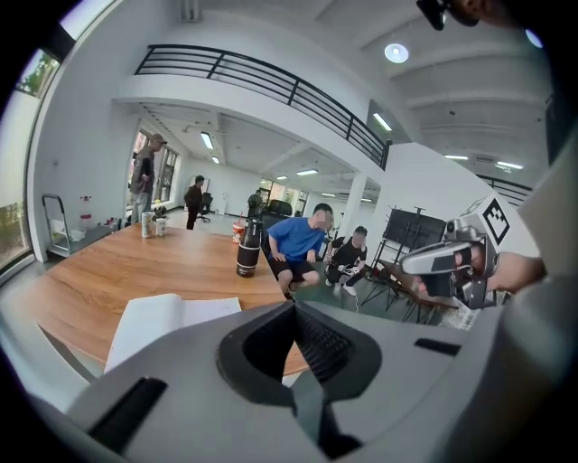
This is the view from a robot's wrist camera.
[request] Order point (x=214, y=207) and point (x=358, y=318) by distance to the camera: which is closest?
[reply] Point (x=358, y=318).
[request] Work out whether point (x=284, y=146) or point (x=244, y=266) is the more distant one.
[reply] Point (x=284, y=146).
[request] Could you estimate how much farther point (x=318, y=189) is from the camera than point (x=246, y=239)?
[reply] About 4.67 metres.
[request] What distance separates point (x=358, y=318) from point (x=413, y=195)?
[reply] About 3.77 metres.
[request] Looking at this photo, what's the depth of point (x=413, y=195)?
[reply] About 2.47 metres.
